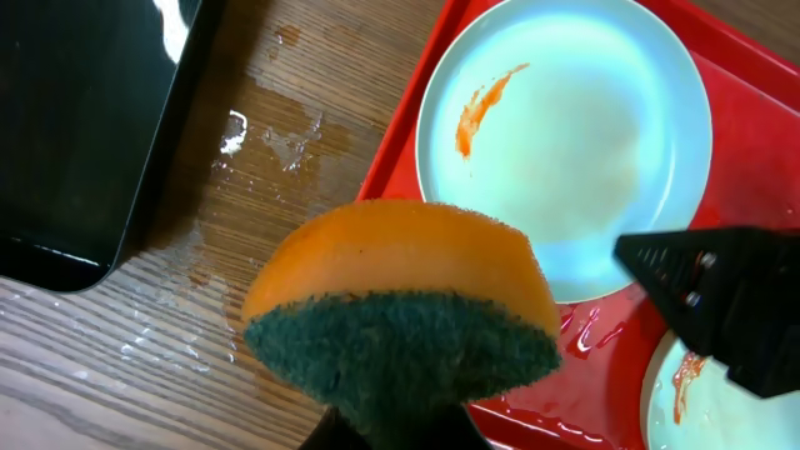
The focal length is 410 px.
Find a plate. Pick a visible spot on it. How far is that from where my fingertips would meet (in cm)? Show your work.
Where the fingertips would meet: at (396, 369), depth ≈ 9.5 cm
Plate: at (565, 126), depth ≈ 25.5 cm
Forward = object depth − fingertip depth = 25.5 − 9.5 = 16.0 cm
Right of the fingertips ≈ 10.5 cm
Down from the fingertips ≈ -9.6 cm
Straight-line distance = √(forward² + right² + down²) = √(16.0² + 10.5² + (-9.6)²) = 21.4 cm
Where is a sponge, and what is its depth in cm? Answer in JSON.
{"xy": [393, 344], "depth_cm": 6.6}
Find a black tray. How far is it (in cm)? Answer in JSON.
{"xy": [95, 88], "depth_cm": 22.3}
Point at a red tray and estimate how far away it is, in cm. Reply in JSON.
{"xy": [576, 411], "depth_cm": 28.0}
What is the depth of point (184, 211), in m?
0.238
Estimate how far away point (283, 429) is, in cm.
25.9
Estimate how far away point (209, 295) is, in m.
0.245
